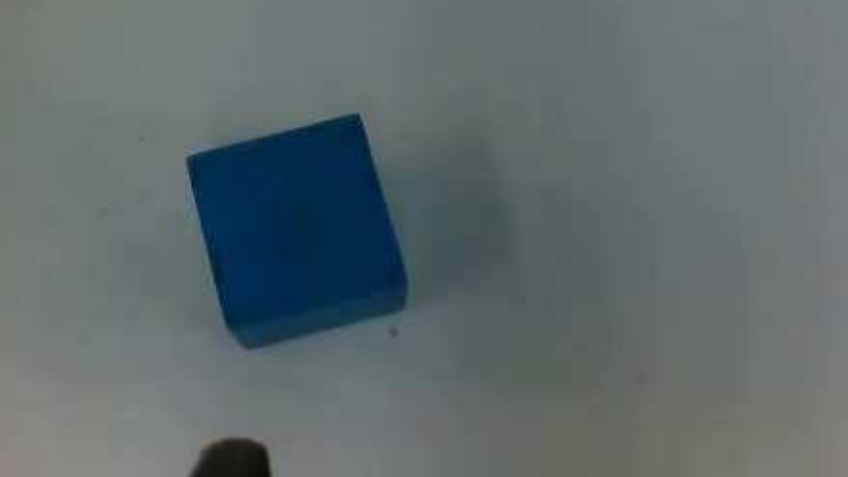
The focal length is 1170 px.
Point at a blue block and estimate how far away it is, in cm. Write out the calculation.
Pixel: (294, 226)
Opposite edges: (207, 255), (388, 209)
Size in the image = sqrt((388 - 207)^2 + (255 - 209)^2) = 187 px
Real size ≈ 4.9 cm
Depth = focal length * real size / size in the image = 1170 * 4.9 / 187 = 30.7 cm
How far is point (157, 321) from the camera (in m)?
0.353
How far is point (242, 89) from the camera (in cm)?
37.0
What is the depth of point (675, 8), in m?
0.368
